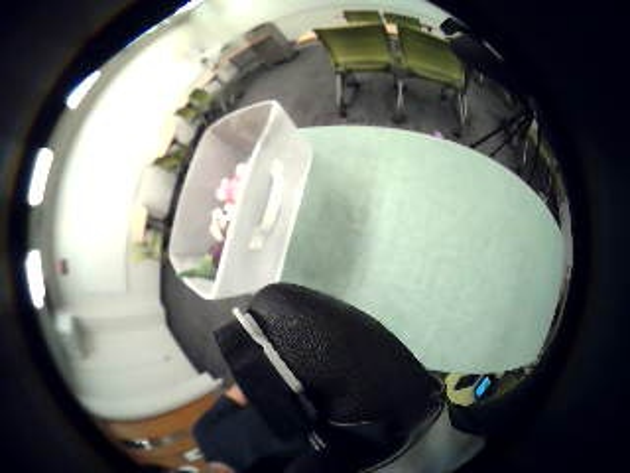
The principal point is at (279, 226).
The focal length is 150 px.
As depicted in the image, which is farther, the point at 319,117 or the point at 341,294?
the point at 319,117

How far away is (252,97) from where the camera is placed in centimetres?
193.9

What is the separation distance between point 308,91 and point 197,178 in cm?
186.7

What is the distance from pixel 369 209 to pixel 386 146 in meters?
0.144

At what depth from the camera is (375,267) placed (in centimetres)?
23.7

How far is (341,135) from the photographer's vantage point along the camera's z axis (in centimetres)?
30.3

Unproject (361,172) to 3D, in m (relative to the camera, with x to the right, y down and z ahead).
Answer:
(0.162, -0.109, 0.273)

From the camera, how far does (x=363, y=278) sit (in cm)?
24.4

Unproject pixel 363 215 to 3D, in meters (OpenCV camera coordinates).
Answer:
(0.154, -0.020, 0.262)

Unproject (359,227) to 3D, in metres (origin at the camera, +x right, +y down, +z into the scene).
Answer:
(0.146, 0.002, 0.263)

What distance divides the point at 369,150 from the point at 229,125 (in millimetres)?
311

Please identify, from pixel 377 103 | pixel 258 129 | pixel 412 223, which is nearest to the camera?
pixel 412 223

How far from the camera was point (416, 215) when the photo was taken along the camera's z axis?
0.210 m

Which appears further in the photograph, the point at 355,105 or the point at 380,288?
the point at 355,105

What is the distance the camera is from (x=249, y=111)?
0.245 meters

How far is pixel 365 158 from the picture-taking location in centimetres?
27.2

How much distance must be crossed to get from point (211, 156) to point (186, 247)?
0.787ft

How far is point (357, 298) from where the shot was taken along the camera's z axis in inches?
9.52

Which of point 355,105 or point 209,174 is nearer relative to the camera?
point 209,174

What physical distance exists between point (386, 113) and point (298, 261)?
56.14 inches

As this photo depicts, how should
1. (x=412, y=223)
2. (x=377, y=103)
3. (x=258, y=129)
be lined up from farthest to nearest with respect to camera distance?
(x=377, y=103) → (x=258, y=129) → (x=412, y=223)

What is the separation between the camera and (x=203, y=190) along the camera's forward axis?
0.355 meters

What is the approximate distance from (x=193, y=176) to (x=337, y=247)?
0.359 m
